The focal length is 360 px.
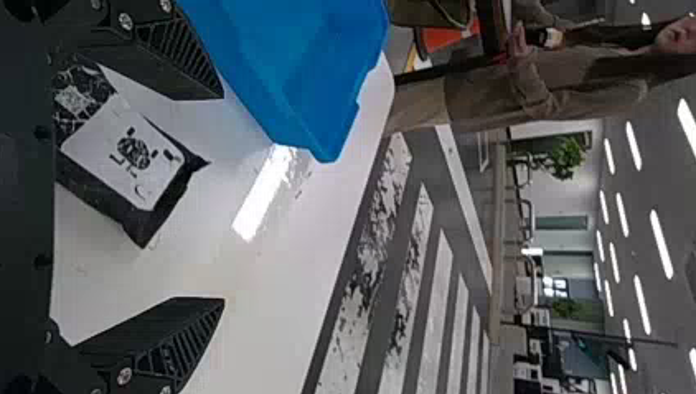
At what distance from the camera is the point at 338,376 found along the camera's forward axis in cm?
188.8

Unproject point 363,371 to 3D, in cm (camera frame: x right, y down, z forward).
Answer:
(9.3, 103.9, 211.9)

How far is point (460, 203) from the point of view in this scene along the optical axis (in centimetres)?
465.4

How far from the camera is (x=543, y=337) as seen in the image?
26.284 feet

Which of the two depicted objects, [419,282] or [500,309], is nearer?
[419,282]

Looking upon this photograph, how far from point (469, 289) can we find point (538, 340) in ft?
15.73

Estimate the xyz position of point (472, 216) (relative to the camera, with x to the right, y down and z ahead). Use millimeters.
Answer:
(1833, 291, 5241)

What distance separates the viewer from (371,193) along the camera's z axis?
235.5cm

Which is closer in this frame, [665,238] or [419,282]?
[419,282]

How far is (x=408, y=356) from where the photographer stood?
2.76 metres

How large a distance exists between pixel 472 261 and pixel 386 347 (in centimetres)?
302.7

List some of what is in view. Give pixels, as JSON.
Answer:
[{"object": "packet", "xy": [134, 165]}]

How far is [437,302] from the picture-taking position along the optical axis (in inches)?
137.93

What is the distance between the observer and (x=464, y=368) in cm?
427.1

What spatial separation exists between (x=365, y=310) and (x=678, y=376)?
21.123ft

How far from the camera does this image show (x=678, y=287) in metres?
5.19

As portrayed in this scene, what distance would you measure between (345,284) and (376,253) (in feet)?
1.46
